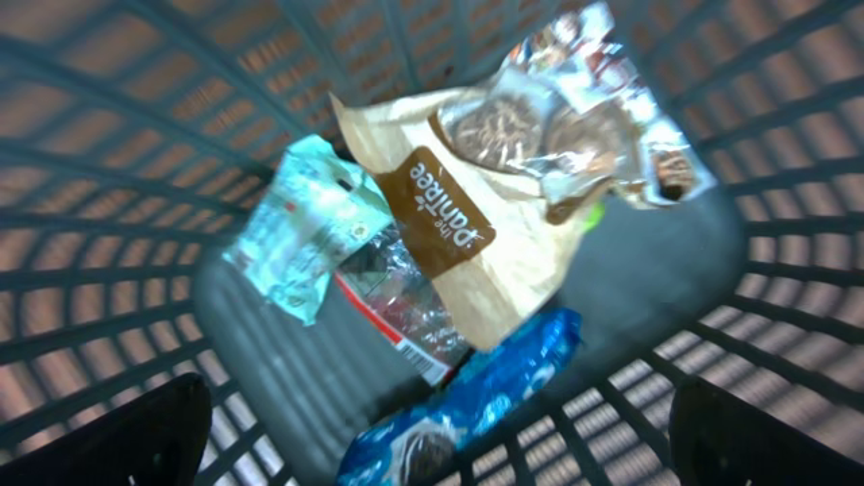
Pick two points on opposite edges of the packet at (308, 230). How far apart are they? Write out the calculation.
Real span ≈ 6.3 cm
Edge pixels: (264, 196), (345, 258)
Apparent span = √((345 - 264)² + (258 - 196)²) = 102 px
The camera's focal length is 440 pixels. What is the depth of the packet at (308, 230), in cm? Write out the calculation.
Depth = focal length · real span / apparent span = 440 · 6.3 / 102 = 27.2 cm
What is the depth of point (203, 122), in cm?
20.0
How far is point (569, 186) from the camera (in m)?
0.263
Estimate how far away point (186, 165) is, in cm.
22.1
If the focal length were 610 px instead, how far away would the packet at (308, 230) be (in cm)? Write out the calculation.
Depth = focal length · real span / apparent span = 610 · 6.3 / 102 = 37.7 cm
